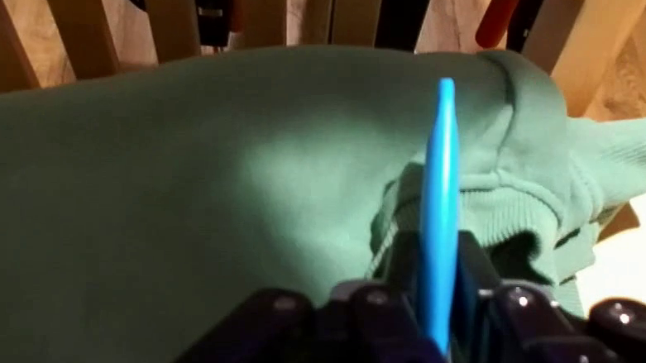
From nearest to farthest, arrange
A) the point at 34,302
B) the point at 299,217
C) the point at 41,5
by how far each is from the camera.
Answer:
the point at 34,302, the point at 299,217, the point at 41,5

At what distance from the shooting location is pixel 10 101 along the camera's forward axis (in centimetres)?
19.1

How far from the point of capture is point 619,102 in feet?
4.35

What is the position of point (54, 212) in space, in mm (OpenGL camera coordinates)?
(-79, -9, -177)

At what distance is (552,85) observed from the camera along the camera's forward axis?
199 millimetres

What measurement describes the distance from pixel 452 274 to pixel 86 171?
11.2 cm

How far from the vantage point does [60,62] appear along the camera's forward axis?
4.158 ft

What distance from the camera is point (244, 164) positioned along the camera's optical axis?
0.628 ft

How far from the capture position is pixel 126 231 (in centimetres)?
17.8

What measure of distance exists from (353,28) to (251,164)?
0.436 ft

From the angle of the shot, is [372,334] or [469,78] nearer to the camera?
[372,334]

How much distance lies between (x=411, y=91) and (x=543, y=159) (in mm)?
47

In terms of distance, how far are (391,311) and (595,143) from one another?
0.13m

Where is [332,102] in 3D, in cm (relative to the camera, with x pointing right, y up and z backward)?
(0.3, 2.6, -19.9)

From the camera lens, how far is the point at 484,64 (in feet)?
0.67

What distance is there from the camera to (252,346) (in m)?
0.10

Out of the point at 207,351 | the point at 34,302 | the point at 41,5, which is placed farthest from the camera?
the point at 41,5

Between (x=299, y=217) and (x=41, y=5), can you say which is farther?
(x=41, y=5)

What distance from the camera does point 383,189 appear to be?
0.20 metres

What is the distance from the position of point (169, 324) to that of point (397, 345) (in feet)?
0.29

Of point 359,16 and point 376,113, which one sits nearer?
point 376,113

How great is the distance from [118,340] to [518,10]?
338 millimetres

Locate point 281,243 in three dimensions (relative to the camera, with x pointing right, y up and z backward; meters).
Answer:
(-0.013, -0.019, -0.184)
